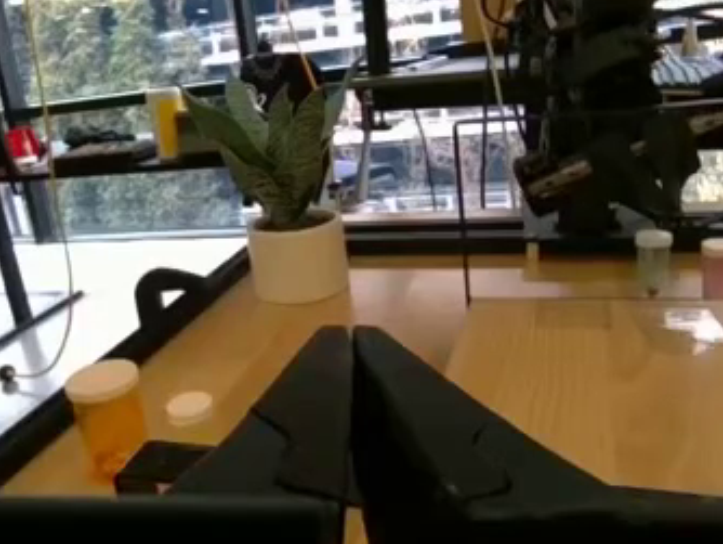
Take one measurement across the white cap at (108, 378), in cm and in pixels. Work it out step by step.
True size ≈ 4.7 cm
Opposite edges: (66, 393), (138, 369)
Size in the image = √((138 - 66)² + (393 - 369)²) = 76 px
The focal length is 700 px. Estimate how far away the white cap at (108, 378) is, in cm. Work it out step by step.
Distance from the camera = focal length × true size / size in the image = 700 × 4.7 / 76 = 43.3 cm
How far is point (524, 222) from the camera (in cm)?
74.2
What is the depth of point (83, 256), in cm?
353.0
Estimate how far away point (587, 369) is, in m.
0.389
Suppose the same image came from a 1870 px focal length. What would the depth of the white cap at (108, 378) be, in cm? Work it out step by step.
Distance from the camera = focal length × true size / size in the image = 1870 × 4.7 / 76 = 115.6 cm
